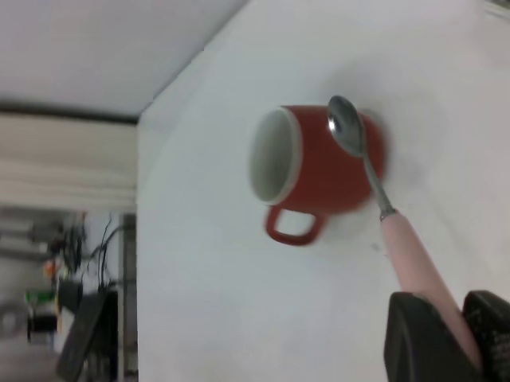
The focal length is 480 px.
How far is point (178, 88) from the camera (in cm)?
81.8
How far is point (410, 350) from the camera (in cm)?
9.7
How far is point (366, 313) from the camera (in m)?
0.401
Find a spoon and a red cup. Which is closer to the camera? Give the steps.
Spoon: at (418, 276), depth ≈ 13.4 cm
Red cup: at (301, 173), depth ≈ 34.6 cm
Depths: 13.4 < 34.6
Closer: spoon
